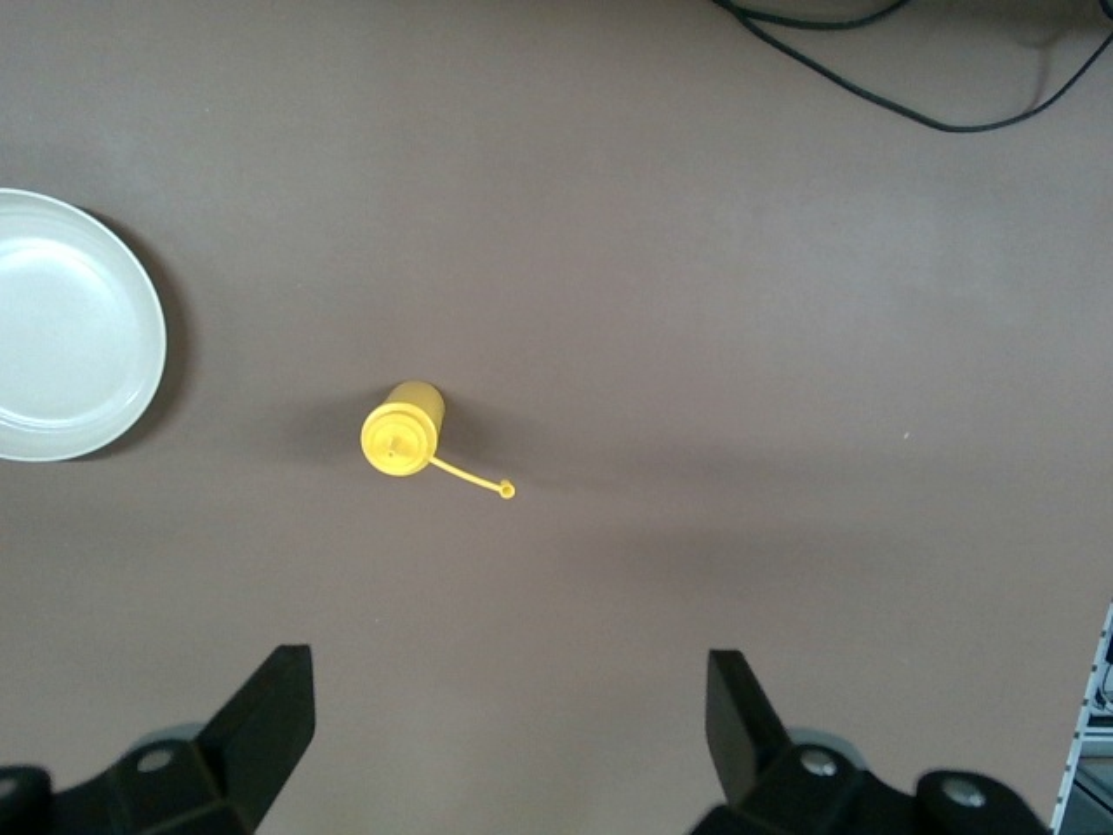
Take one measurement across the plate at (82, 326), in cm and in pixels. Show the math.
Physical span ~ 18.1 cm
Opposite edges: (82, 213), (82, 454)
Apparent span = 454 - 213 = 241 px
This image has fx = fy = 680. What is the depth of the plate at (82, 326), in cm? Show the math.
Distance from the camera = focal length * physical span / apparent span = 680 * 18.1 / 241 = 51.1 cm
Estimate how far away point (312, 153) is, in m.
0.52
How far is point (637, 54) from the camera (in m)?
0.54
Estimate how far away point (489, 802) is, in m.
0.64
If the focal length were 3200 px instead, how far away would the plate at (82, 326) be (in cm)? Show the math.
Distance from the camera = focal length * physical span / apparent span = 3200 * 18.1 / 241 = 240.3 cm
